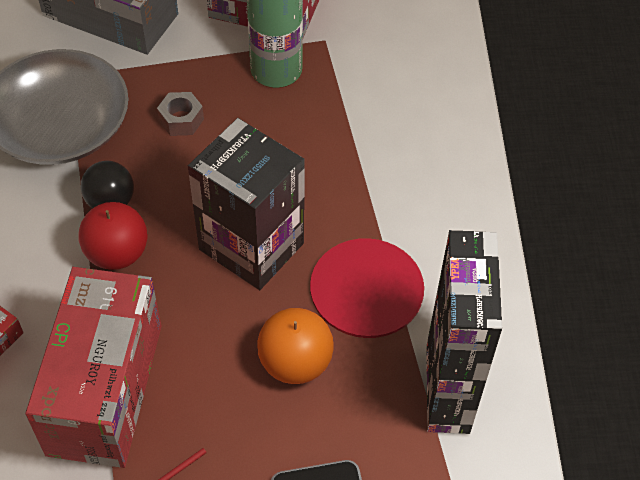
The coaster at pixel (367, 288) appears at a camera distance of 101.1 centimetres.
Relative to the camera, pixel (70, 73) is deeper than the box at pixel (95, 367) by 25.8 centimetres.
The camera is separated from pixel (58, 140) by 109.9 centimetres.
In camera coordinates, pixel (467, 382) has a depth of 86.0 centimetres.
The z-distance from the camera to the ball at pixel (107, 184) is 102.0 centimetres.
